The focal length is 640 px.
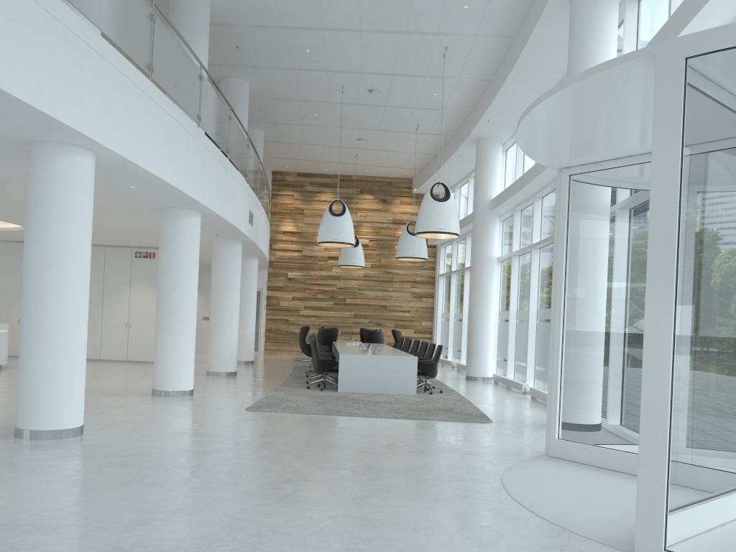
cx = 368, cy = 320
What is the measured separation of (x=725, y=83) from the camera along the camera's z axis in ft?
12.1

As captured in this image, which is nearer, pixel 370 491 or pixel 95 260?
pixel 370 491

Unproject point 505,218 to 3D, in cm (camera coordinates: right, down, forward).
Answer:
(357, -265, 1654)

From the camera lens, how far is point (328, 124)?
1742 cm

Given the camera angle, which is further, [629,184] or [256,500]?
[629,184]

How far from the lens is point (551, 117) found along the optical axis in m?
5.26

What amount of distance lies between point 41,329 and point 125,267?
430 inches

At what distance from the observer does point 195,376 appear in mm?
14049

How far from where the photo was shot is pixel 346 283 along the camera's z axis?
23354 millimetres

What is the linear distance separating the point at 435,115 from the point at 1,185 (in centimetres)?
1048

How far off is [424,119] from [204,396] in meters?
9.77

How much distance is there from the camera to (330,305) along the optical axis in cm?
2333

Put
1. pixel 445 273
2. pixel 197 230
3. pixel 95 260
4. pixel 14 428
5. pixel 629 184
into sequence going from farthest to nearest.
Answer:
1. pixel 445 273
2. pixel 95 260
3. pixel 197 230
4. pixel 14 428
5. pixel 629 184

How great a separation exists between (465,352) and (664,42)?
16.4 meters

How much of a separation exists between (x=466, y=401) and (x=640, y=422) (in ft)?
25.0

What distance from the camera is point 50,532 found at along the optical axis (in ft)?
12.8

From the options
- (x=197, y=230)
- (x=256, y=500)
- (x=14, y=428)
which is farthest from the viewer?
(x=197, y=230)

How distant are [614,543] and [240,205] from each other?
10.3 m

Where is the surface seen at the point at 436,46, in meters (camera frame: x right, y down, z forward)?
(1.31, -5.24, 12.21)

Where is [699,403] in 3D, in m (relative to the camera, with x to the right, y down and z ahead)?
(1.94, 0.49, 3.73)

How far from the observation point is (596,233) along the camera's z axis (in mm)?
6602

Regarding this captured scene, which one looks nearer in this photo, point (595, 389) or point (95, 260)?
point (595, 389)

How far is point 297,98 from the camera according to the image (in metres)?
15.5
